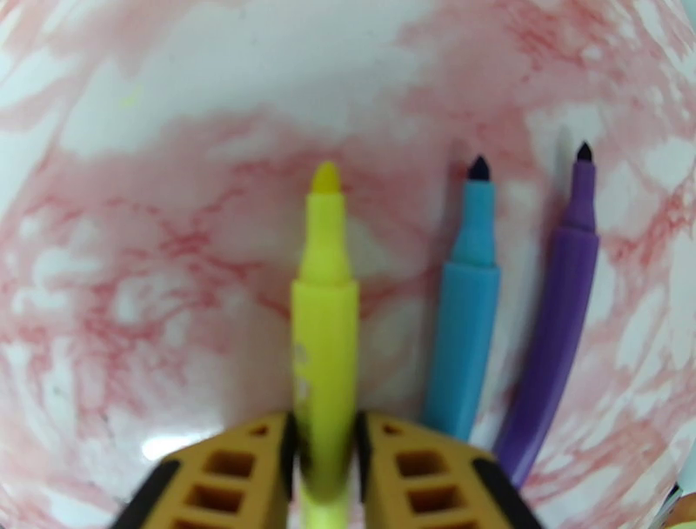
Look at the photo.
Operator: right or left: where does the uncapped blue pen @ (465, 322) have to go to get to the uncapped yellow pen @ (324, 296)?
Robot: left
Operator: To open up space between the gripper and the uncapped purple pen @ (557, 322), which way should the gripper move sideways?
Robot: left
